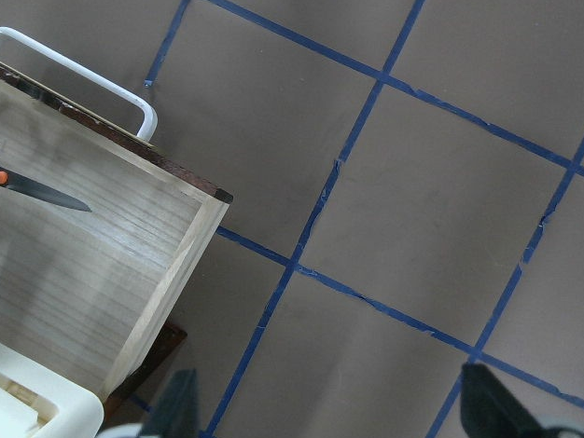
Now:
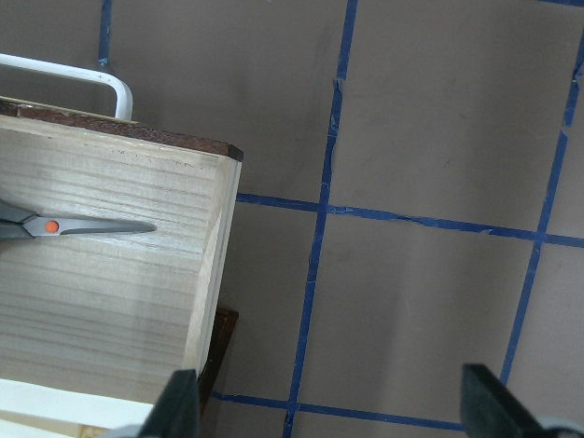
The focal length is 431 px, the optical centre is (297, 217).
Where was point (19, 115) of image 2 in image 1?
[59, 110]
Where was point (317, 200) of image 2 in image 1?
[289, 256]
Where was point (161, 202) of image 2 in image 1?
[150, 215]
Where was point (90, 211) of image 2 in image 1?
[88, 203]
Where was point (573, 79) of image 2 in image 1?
[539, 224]
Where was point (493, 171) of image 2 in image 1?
[450, 281]
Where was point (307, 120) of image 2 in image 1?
[302, 185]
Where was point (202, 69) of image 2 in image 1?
[228, 115]
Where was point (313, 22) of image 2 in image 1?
[332, 107]
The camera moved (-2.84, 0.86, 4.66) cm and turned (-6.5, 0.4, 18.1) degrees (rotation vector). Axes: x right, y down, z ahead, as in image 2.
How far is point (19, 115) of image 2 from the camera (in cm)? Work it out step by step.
In image 1: (59, 110)
Lens distortion: small
Without the rotation = (59, 110) rotated by (6.5, -0.4, -18.1) degrees = (19, 140)
Parallax in y = 140 - 115 = 25 px
Pixels from centre = 140 - 217 = -77 px
Depth = (focal length * move down - pixels from centre * move ahead) / parallax = (431 * 0.86 - (-77) * 4.66) / 25 = (370.66 - (-358.82)) / 25 = 729.48 / 25 = 29.2 cm
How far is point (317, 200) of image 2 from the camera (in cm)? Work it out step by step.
In image 1: (289, 256)
Lens distortion: small
Without the rotation = (289, 256) rotated by (6.5, -0.4, -18.1) degrees = (291, 209)
Parallax in x = 291 - 317 = -26 px
Pixels from centre = 291 - 297 = -6 px
Depth = (focal length * move right - pixels from centre * move ahead) / parallax = (431 * (-2.84) - (-6) * 4.66) / (-26) = (-1224.04 - (-27.96)) / (-26) = -1196.08 / (-26) = 46.0 cm
